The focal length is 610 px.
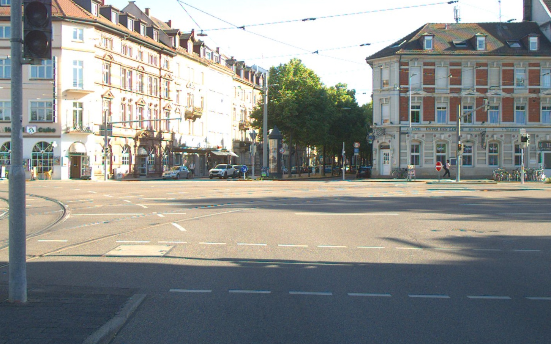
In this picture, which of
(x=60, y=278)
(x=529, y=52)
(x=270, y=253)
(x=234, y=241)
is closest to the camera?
(x=60, y=278)

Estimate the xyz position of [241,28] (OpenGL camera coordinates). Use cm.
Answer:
(-109, 438, -1953)

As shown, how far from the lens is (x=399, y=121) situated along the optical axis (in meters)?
57.9

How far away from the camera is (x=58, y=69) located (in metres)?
56.8

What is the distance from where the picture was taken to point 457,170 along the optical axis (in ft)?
174

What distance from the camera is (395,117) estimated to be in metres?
57.9

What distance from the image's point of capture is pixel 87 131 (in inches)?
2268

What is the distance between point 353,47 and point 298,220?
10015 millimetres

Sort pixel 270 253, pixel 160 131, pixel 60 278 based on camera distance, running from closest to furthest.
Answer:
1. pixel 60 278
2. pixel 270 253
3. pixel 160 131

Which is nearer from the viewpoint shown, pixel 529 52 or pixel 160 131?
pixel 529 52

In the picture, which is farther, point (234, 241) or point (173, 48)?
point (173, 48)

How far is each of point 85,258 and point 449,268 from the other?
5.20 m

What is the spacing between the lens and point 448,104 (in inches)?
2284

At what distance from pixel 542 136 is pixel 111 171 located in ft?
139

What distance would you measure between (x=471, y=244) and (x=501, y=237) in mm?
1257

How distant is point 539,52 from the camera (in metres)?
57.9

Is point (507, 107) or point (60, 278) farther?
point (507, 107)

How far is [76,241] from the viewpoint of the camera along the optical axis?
10.8m

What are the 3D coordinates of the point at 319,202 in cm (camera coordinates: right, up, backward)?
(151, -99, -2102)

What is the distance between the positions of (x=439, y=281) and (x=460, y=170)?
2066 inches

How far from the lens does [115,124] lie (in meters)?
62.5

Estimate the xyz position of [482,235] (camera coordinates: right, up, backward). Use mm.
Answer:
(4297, -1248, -12766)

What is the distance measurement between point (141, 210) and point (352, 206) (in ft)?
21.3
